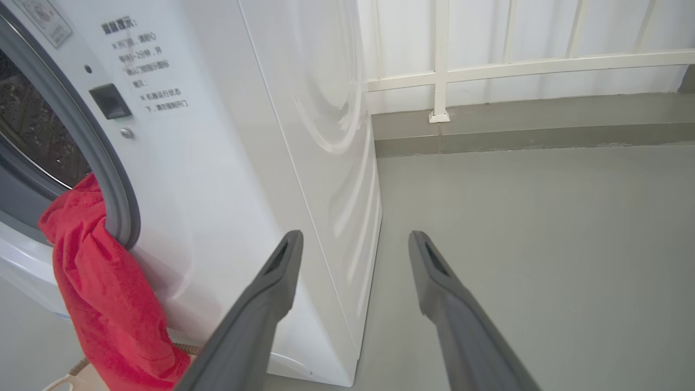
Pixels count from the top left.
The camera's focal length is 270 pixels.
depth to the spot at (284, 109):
21.5 cm.
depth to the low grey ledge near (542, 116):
96.0 cm.
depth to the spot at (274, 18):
19.8 cm.
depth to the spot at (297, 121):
24.0 cm.
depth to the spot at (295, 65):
23.5 cm.
